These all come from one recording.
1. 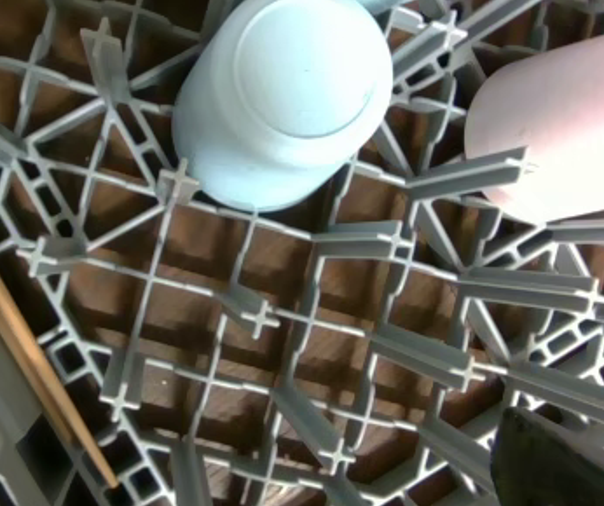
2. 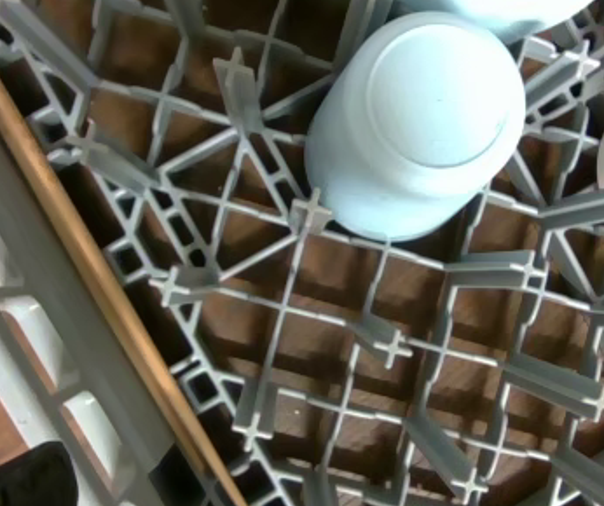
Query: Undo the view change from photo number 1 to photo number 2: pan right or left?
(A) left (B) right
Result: B
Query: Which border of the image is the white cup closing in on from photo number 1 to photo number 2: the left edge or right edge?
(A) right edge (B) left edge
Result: A
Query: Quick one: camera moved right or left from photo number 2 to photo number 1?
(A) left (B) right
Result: B
